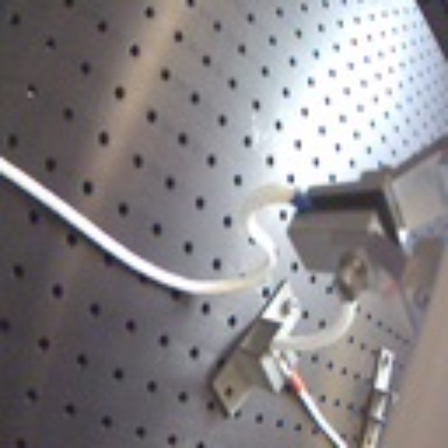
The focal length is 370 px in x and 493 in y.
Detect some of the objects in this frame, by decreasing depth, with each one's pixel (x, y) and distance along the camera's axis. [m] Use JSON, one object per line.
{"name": "metal bracket", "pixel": [383, 397], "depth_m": 0.378}
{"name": "metal bracket", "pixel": [250, 365], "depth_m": 0.259}
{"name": "white tube", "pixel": [110, 246], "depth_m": 0.207}

